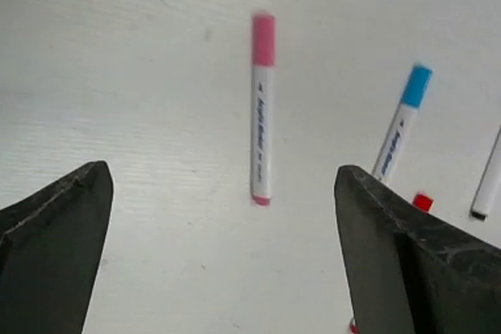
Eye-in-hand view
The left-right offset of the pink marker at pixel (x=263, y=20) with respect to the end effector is 2 cm right.
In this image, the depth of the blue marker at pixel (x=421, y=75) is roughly 37 cm.
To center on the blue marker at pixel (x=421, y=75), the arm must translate right.
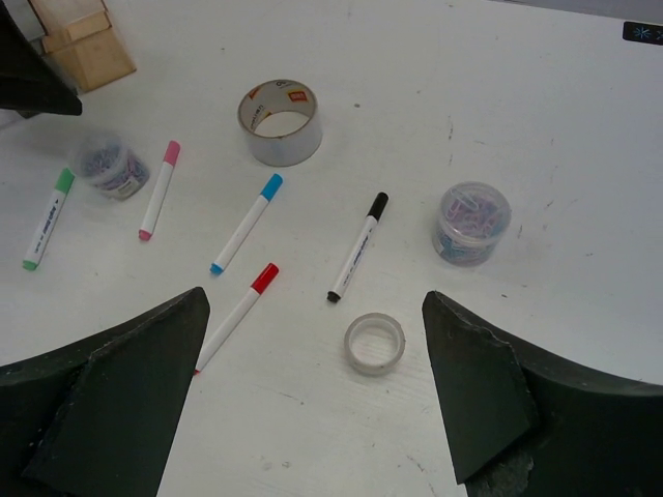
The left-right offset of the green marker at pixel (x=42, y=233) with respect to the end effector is 30 cm left.
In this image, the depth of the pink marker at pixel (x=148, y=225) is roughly 42 cm.
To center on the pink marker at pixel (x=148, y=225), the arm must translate left.
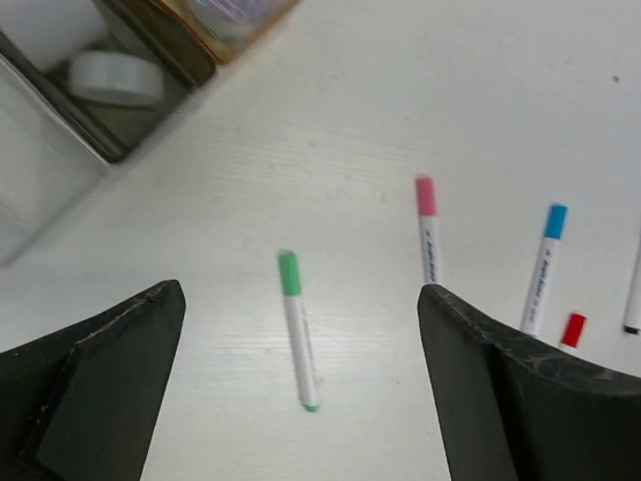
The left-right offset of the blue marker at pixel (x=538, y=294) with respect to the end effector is 20 cm right.
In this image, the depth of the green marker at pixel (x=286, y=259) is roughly 33 cm.
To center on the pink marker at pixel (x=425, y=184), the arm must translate right.
